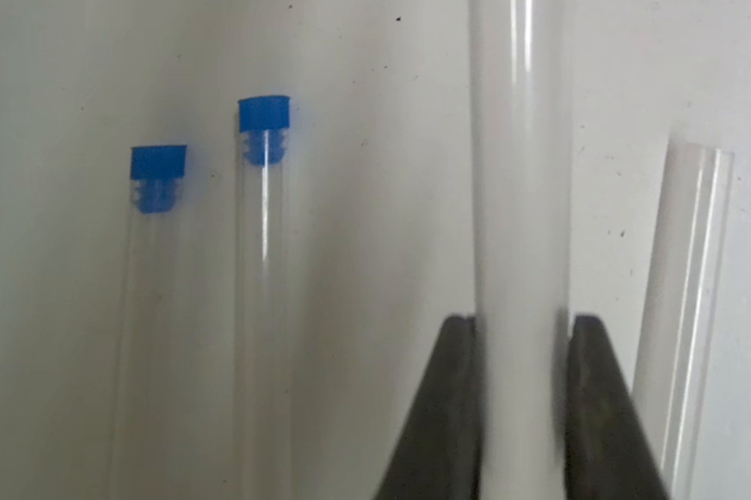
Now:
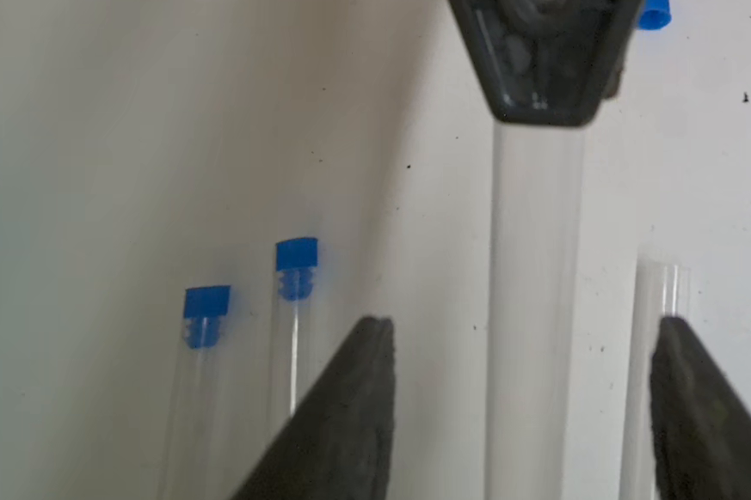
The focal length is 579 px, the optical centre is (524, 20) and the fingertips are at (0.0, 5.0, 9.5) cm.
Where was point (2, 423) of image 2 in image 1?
out of view
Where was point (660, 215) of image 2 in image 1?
[696, 92]
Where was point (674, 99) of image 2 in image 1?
out of view
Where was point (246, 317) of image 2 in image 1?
[207, 179]
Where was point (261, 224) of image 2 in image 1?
[220, 76]
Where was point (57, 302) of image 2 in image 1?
out of view
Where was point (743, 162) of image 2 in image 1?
out of view
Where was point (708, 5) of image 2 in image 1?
out of view
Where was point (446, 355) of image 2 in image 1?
[435, 226]
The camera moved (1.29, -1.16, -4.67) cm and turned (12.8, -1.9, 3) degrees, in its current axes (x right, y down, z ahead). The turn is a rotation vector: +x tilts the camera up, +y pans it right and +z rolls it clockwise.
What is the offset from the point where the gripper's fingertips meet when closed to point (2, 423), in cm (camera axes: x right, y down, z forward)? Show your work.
Match in image 1: out of view, so can't triangulate
Depth by eye ≈ 22.8 cm
Right of the camera ≈ -20.7 cm
Down from the camera ≈ 14.9 cm
From the fingertips = (right, down, depth) - fingertips = (-20.7, 14.9, 22.8) - (0.0, 5.0, 9.5) = (-20.7, 9.9, 13.3) cm
Between the fingers? no
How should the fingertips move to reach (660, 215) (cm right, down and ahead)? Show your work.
Match in image 1: (696, 92)
Lens distortion: small
With the camera's turn undone = (696, 92) rotated by (-12.8, 1.9, -3) degrees = (734, 220)
Disparity in x = 734 - 660 = 74 px
Pixels from centre = 734 - 524 = 210 px
Depth = (focal length × move right - pixels from centre × move ahead) / disparity = (579 × 1.29 - 210 × (-4.67)) / 74 = (746.91 - (-980.7)) / 74 = 1727.61 / 74 = 23.3 cm
Right of the camera ≈ 5.5 cm
Down from the camera ≈ 7.4 cm
From the fingertips = (right, down, depth) - fingertips = (5.5, 7.4, 23.3) - (0.0, 5.0, 9.5) = (5.5, 2.4, 13.8) cm
Between the fingers? no
